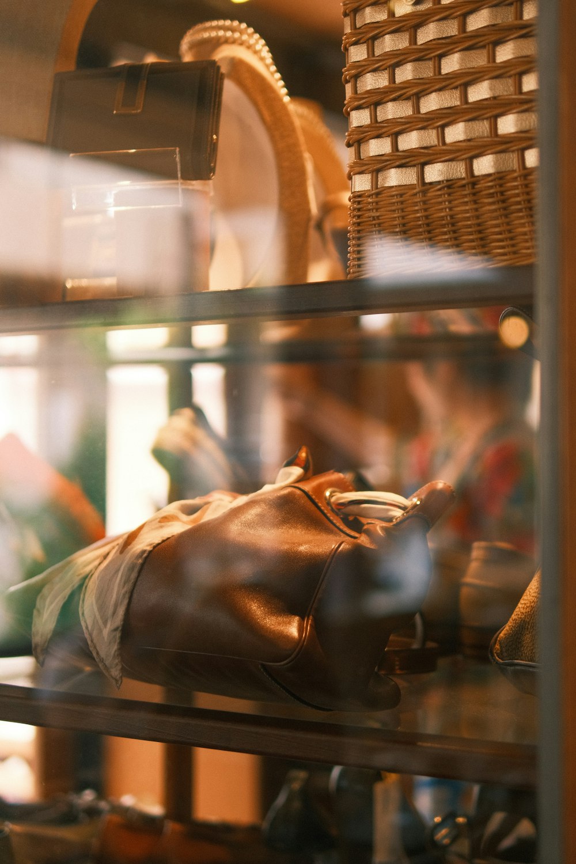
farthest of the brown leather handbag and the spot at (221,242):
spot at (221,242)
the spot at (188,266) camera range (cm):
107.6
the black leather wallet depth (from camera) (cm):
107.1
